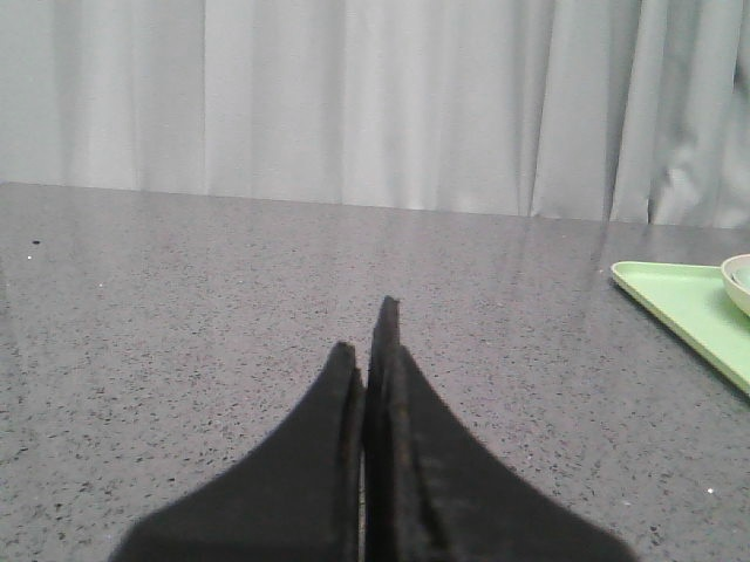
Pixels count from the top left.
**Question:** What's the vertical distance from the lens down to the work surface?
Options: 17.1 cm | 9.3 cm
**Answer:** 17.1 cm

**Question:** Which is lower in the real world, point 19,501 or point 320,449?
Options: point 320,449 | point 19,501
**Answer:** point 19,501

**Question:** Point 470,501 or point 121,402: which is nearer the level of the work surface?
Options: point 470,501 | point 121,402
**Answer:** point 121,402

